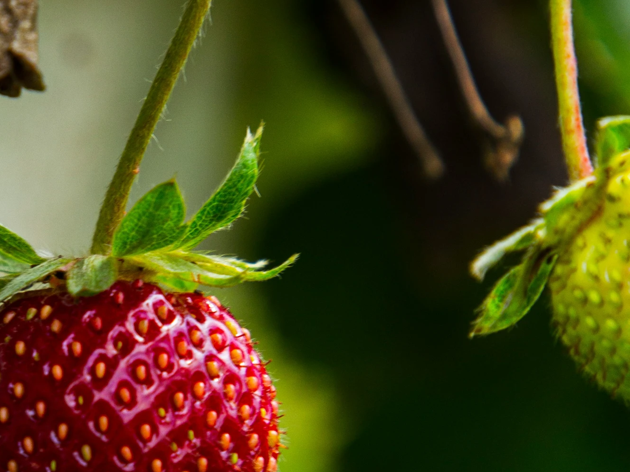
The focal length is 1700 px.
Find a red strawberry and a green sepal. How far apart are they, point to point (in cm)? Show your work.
Red strawberry: pixel (118, 467), depth ≈ 15.5 cm
Green sepal: pixel (202, 270), depth ≈ 15.9 cm
Difference in the image plane ≈ 2.0 cm
Depth difference = 15.9 - 15.5 = 0.4 cm
Straight-line distance = √(difference in the image plane² + depth difference²) = √(2.0² + 0.4²) = 2.0 cm
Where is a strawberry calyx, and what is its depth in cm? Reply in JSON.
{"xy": [131, 250], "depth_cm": 15.5}
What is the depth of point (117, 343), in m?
0.155
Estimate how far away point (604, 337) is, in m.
0.163
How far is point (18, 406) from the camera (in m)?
0.154
